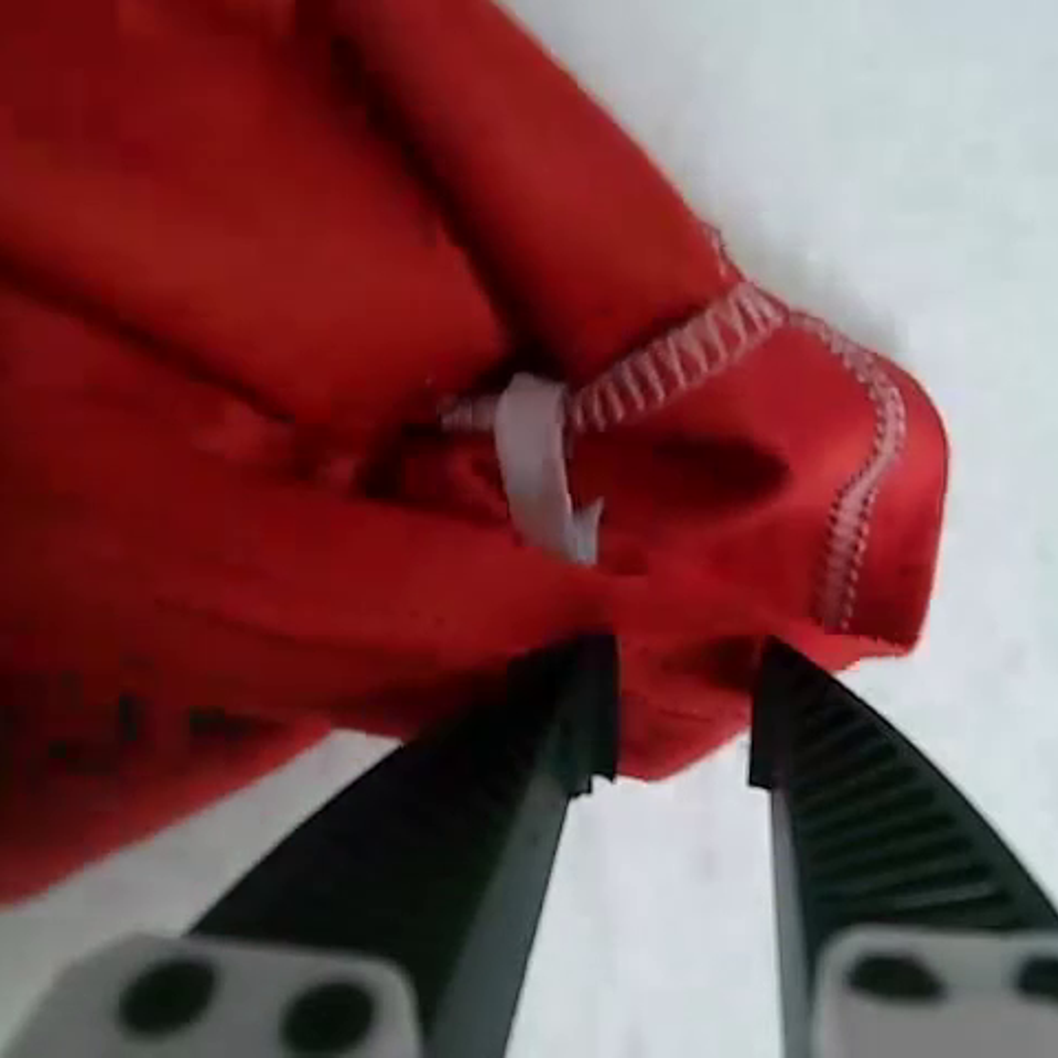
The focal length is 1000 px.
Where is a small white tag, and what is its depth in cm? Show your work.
Pixel: (532, 468)
Opposite edges: (514, 379), (572, 560)
Size in pixels = √((572 − 514)² + (560 − 379)²) = 190 px
Actual size ≈ 2.4 cm
Depth = focal length × actual size / size in pixels = 1000 × 2.4 / 190 = 12.6 cm
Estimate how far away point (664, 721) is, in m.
0.14
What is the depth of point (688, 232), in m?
0.12
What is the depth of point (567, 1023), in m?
0.17
